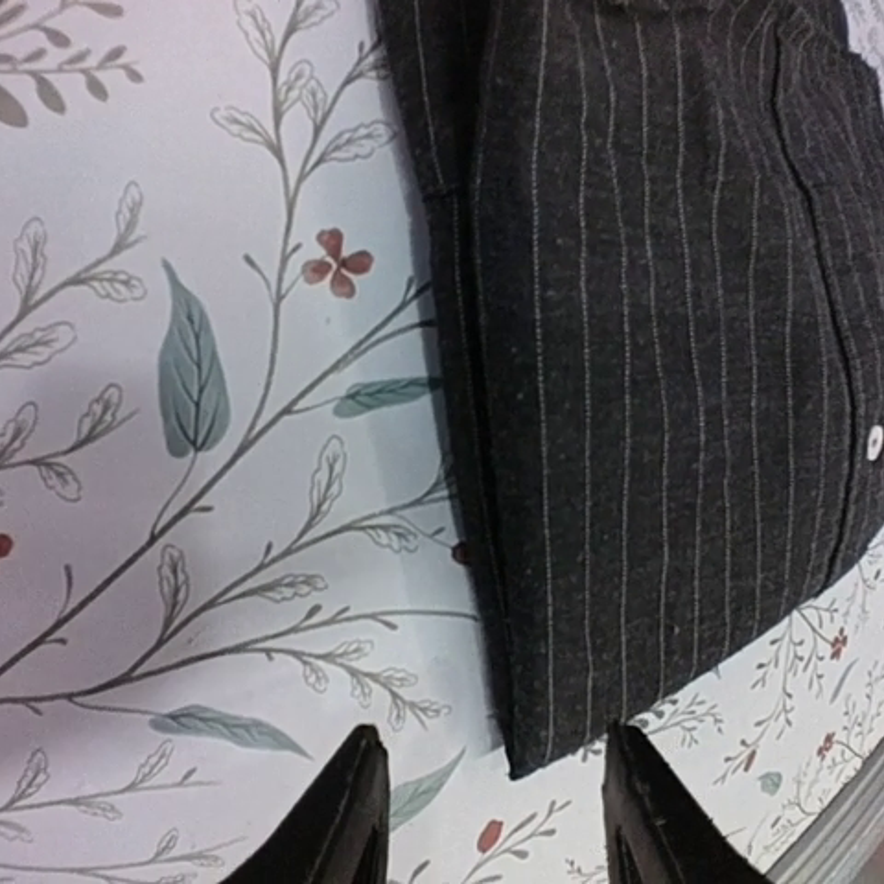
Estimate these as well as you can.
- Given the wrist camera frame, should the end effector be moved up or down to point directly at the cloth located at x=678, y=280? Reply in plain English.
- Up in the wrist-cam view.
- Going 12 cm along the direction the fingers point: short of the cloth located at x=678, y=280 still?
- no
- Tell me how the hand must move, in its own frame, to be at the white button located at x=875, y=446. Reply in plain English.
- The white button located at x=875, y=446 is 12.1 cm to the right, 0.8 cm up and 9.5 cm forward.
